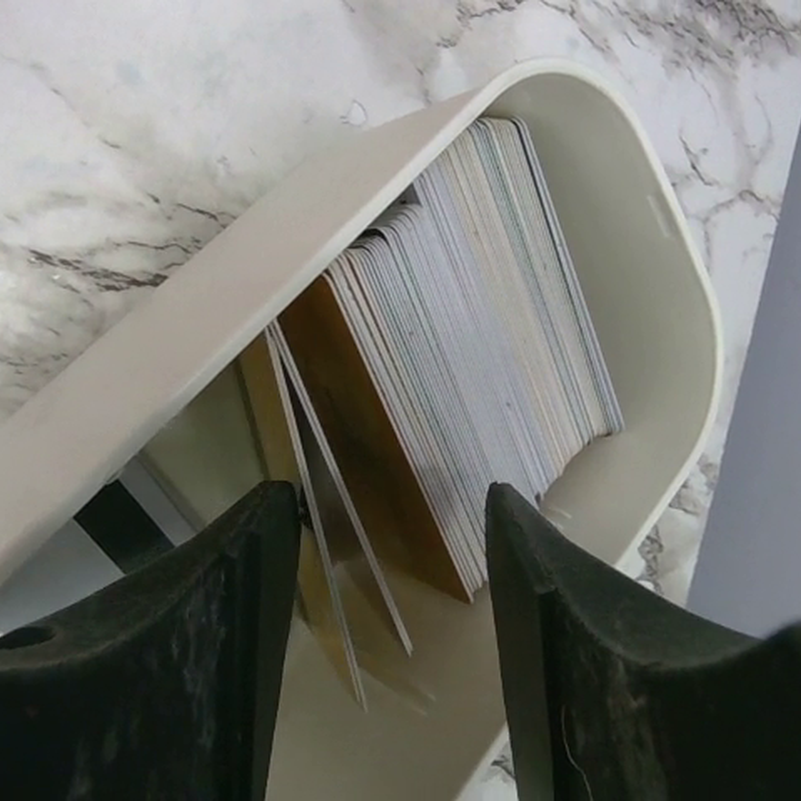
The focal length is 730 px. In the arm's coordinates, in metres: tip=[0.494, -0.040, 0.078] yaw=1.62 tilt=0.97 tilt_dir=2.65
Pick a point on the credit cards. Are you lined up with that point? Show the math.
Credit cards: pixel (471, 334)
Where the gripper would land if lowered vertically: (339, 482)
Error right in the image ~ 0.025 m
Error up in the image ~ 0.033 m
Image right, in the arm's axes = (cos(yaw), sin(yaw)) = (cos(1.62), sin(1.62)) = (-0.049, 0.999)
Image up, in the arm's axes = (-sin(yaw), cos(yaw)) = (-0.999, -0.049)
Move = error right * image right + error up * image up = 0.025 * (-0.049, 0.999) + 0.033 * (-0.999, -0.049) = (-0.034, 0.023) m
New position = tip + move = (0.494, -0.040) + (-0.034, 0.023) = (0.460, -0.017) m
Length of the move = sqrt((-0.034)**2 + 0.023**2) = 0.041 m
Lined up (within 0.02 m)? 0.041 >= 0.02, so no
